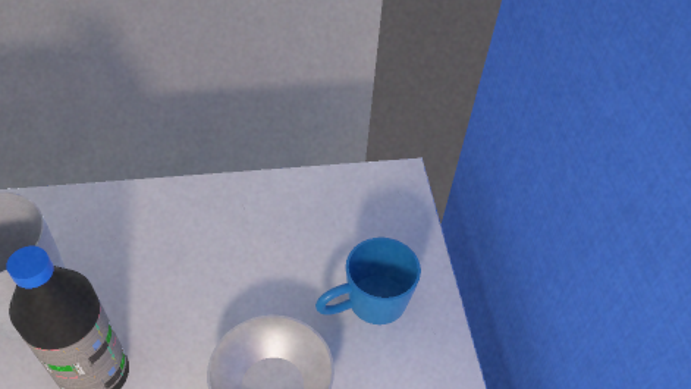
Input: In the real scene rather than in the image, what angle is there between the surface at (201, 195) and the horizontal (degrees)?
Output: 0°
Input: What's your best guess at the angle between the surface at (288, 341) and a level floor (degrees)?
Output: 49°
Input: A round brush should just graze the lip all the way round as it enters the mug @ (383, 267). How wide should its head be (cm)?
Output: 7.0 cm
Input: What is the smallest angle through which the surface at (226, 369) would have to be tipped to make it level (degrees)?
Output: 51°
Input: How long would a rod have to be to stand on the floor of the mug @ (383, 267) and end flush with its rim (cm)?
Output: 6.0 cm
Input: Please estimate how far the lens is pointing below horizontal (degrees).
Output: 50°
